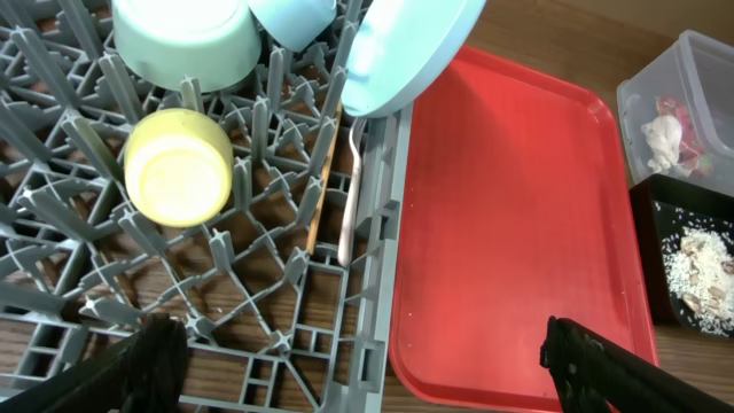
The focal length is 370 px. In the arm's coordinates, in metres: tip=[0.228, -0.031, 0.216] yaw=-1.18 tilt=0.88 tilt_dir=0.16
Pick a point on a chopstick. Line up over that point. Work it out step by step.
Chopstick: at (319, 195)
Spot straight below the gripper: (289, 351)
Gap right in the image ~ 0.006 m
Gap up in the image ~ 0.104 m
Image right, in the arm's axes = (cos(yaw), sin(yaw)) = (cos(-1.18), sin(-1.18)) = (0.381, -0.925)
Image up, in the arm's axes = (-sin(yaw), cos(yaw)) = (0.925, 0.381)
Move = gap right * image right + gap up * image up = 0.006 * (0.381, -0.925) + 0.104 * (0.925, 0.381) = (0.098, 0.034) m
Goal = tip + move = (0.228, -0.031) + (0.098, 0.034) = (0.326, 0.003) m
Length of the move = sqrt(0.098**2 + 0.034**2) = 0.104 m
Lined up already (within 0.02 m)? 0.104 >= 0.02, so no
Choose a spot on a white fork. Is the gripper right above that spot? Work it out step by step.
White fork: at (351, 195)
Spot straight below the gripper: (289, 351)
Gap right in the image ~ 0.043 m
Gap up in the image ~ 0.133 m
Image right, in the arm's axes = (cos(yaw), sin(yaw)) = (cos(-1.18), sin(-1.18)) = (0.381, -0.925)
Image up, in the arm's axes = (-sin(yaw), cos(yaw)) = (0.925, 0.381)
Move = gap right * image right + gap up * image up = 0.043 * (0.381, -0.925) + 0.133 * (0.925, 0.381) = (0.139, 0.011) m
Goal = tip + move = (0.228, -0.031) + (0.139, 0.011) = (0.367, -0.020) m
Length of the move = sqrt(0.139**2 + 0.011**2) = 0.139 m
Lined up (within 0.02 m)? 0.139 >= 0.02, so no
